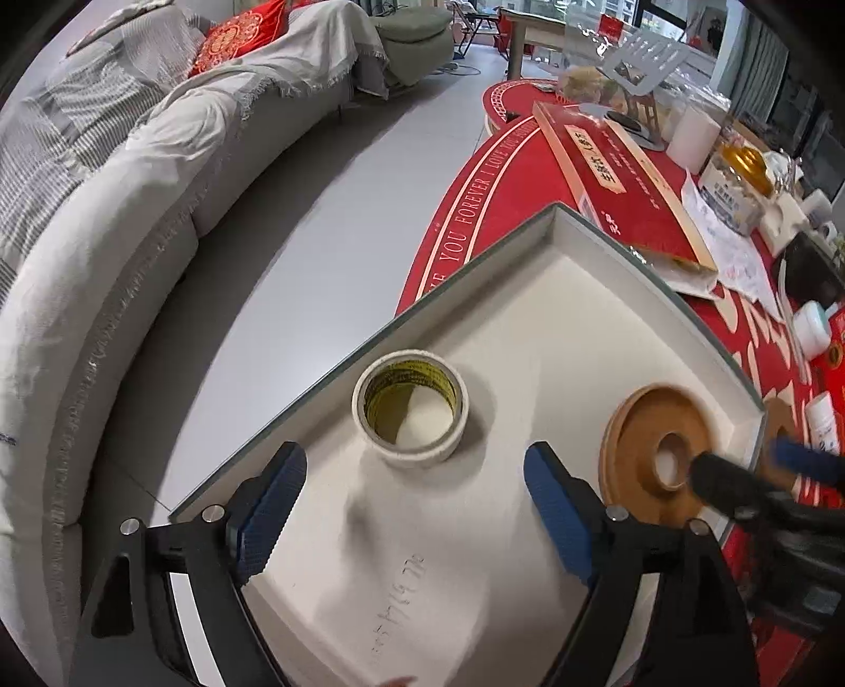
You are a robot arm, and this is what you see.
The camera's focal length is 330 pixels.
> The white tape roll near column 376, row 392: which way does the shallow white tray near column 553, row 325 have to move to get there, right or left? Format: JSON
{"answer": "left"}
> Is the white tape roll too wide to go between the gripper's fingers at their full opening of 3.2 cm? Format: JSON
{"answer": true}
